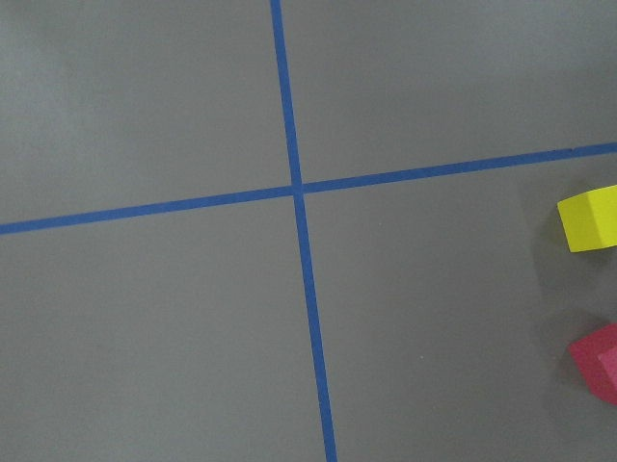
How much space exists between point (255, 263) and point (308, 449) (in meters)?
0.183

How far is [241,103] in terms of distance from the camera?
468 millimetres

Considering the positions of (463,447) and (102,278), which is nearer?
(463,447)

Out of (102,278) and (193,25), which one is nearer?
(102,278)

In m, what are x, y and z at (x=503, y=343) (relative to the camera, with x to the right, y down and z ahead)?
(0.187, 0.106, 0.428)

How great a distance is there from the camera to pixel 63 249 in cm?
45.4

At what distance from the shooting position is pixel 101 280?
1.471 ft

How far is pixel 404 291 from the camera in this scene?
438 millimetres

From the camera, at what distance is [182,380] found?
0.434 metres

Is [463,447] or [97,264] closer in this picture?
[463,447]

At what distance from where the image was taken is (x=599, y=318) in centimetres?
42.9

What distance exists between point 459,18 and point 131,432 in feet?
1.757

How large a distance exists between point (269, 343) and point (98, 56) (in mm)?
355

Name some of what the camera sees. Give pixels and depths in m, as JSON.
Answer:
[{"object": "red block", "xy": [598, 362], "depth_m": 0.390}, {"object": "yellow block", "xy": [588, 219], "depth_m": 0.397}]

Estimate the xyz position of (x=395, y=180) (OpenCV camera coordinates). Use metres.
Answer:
(0.088, -0.053, 0.451)

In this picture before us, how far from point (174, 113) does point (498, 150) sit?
33.6 cm

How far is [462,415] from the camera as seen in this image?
42.1 centimetres

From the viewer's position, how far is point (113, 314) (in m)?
0.444
